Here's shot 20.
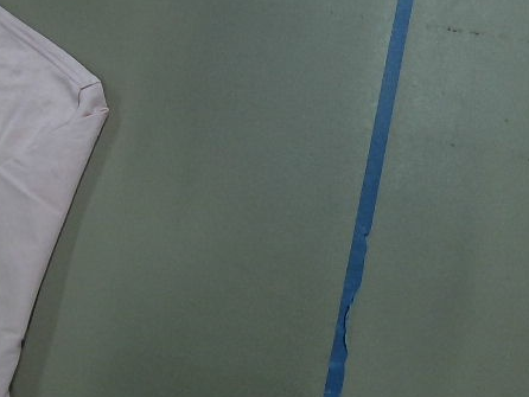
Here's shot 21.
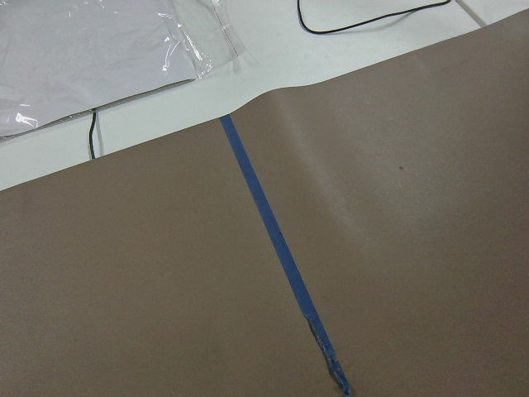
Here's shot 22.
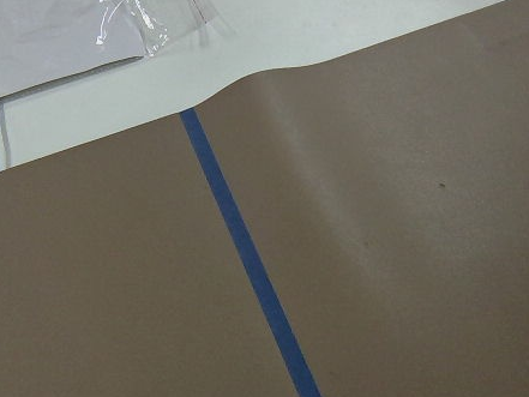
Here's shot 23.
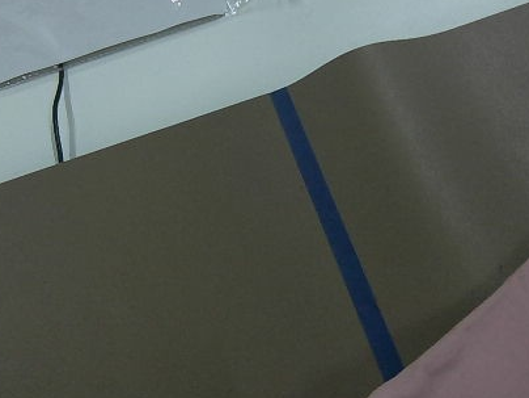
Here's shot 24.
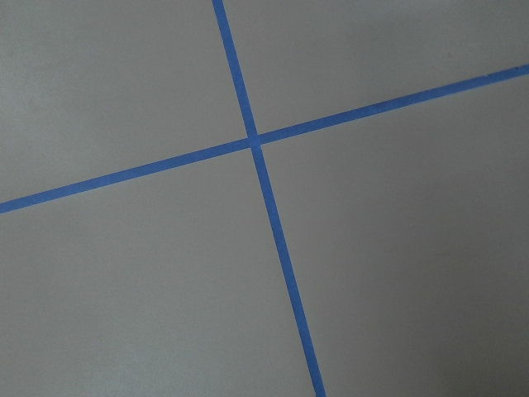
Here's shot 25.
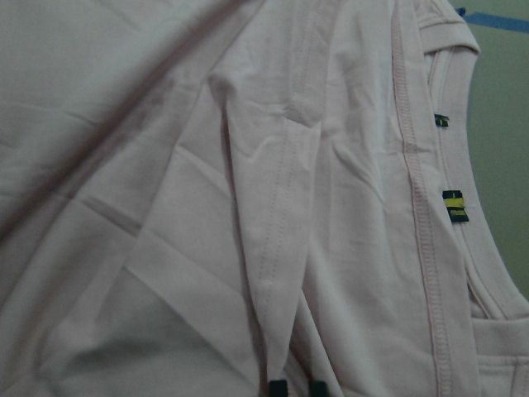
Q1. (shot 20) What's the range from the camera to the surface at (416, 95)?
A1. 0.361 metres

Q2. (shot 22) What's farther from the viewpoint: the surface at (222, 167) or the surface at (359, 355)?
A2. The surface at (222, 167)

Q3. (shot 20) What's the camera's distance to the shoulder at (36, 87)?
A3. 0.375 metres

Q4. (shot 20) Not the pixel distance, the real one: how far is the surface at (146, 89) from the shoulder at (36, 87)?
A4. 0.078 metres

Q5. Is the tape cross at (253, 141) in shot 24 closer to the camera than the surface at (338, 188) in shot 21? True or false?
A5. False

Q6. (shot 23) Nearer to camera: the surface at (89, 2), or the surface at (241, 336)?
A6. The surface at (241, 336)

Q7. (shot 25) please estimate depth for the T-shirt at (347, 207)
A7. 0.191 metres

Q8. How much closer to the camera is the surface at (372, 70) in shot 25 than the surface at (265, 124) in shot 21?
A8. 0.145 metres

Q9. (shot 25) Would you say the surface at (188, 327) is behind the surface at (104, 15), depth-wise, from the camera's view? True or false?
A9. False

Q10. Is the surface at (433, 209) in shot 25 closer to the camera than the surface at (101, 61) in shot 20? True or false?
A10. True

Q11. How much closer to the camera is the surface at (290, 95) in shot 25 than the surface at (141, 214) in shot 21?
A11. 0.124 metres

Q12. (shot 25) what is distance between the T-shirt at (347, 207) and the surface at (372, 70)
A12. 0.081 metres

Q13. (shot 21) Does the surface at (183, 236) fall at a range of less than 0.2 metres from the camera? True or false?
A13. False

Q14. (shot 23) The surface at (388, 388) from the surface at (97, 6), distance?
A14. 0.418 metres

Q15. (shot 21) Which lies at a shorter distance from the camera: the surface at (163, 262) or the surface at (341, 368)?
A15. The surface at (341, 368)

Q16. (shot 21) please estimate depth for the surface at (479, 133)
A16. 0.336 metres

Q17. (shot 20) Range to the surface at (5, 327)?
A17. 0.342 metres

